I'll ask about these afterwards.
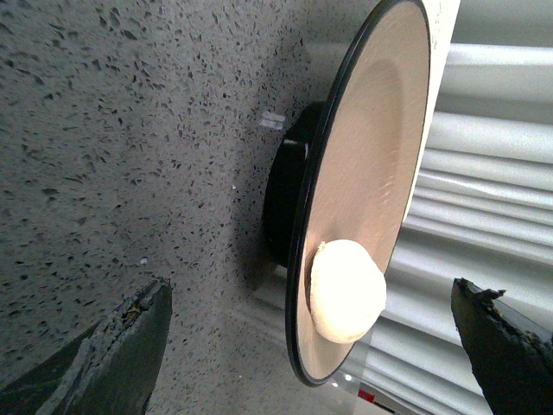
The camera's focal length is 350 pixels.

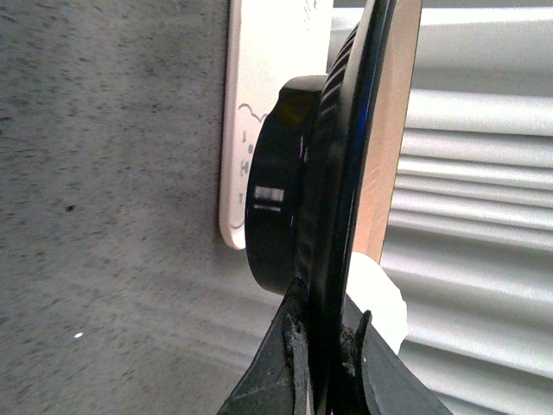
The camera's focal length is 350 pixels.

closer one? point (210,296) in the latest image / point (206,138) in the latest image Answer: point (206,138) in the latest image
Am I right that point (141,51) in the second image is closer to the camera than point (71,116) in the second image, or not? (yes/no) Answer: no
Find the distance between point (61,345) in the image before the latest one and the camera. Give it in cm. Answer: 10.1
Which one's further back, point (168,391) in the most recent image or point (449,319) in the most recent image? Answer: point (449,319) in the most recent image
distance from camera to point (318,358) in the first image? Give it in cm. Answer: 18.4
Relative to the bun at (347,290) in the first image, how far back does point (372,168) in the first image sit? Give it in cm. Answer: 8.6
